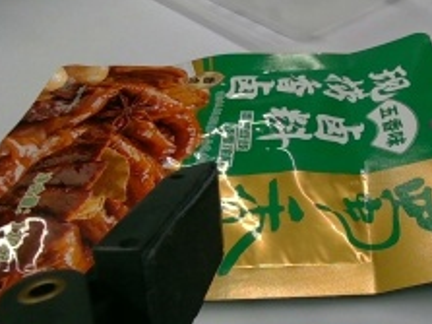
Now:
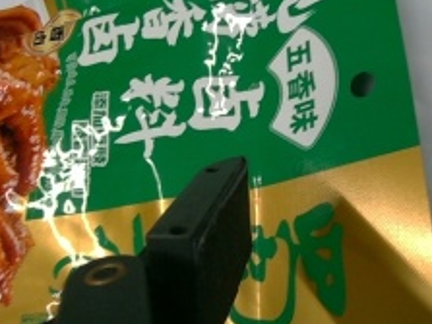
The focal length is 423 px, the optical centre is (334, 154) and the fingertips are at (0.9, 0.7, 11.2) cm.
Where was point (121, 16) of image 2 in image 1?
[260, 77]
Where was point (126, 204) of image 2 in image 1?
[264, 172]
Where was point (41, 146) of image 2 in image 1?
[197, 133]
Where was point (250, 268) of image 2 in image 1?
[361, 216]
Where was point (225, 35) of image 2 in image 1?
[335, 98]
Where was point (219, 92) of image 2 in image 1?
[333, 123]
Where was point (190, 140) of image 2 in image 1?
[315, 144]
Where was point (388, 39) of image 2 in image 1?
out of view
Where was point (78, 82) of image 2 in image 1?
[225, 106]
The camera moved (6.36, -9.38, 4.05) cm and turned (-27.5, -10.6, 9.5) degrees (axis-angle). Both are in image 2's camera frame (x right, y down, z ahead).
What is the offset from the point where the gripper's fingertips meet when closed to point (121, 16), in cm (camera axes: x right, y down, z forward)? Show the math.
In image 1: (260, 77)
Lens distortion: small
Without the rotation = (260, 77) rotated by (27.5, 10.6, -9.5) degrees = (299, -158)
Parallax in x = 299 - 121 = 178 px
Pixels from centre = 299 - 334 = -35 px
Depth = (focal length * move right - pixels from centre * move ahead) / parallax = (423 * 6.36 - (-35) * 4.05) / 178 = (2690.28 - (-141.75)) / 178 = 2832.03 / 178 = 15.9 cm
Right of the camera = (x - centre x) * depth / focal length = (121 - 334) * 15.9 / 423 = -8.0 cm
Down from the camera = (y - centre y) * depth / focal length = (16 - 154) * 15.9 / 423 = -5.2 cm
From the fingertips = (right, down, depth) - fingertips = (-8.0, -5.2, 15.9) - (0.9, 0.7, 11.2) = (-8.9, -5.9, 4.7) cm
Between the fingers? no
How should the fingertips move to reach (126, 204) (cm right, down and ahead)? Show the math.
In image 1: (264, 172)
Lens distortion: small
Without the rotation = (264, 172) rotated by (27.5, 10.6, -9.5) degrees = (327, -36)
Parallax in y = -36 - 204 = -240 px
Pixels from centre = -36 - 154 = -190 px
Depth = (focal length * move down - pixels from centre * move ahead) / parallax = (423 * (-9.38) - (-190) * 4.05) / (-240) = (-3967.74 - (-769.5)) / (-240) = -3198.24 / (-240) = 13.3 cm
Right of the camera = (x - centre x) * depth / focal length = (126 - 334) * 13.3 / 423 = -6.5 cm
Down from the camera = (y - centre y) * depth / focal length = (204 - 154) * 13.3 / 423 = 1.6 cm
From the fingertips = (right, down, depth) - fingertips = (-6.5, 1.6, 13.3) - (0.9, 0.7, 11.2) = (-7.4, 0.9, 2.1) cm
Between the fingers? no
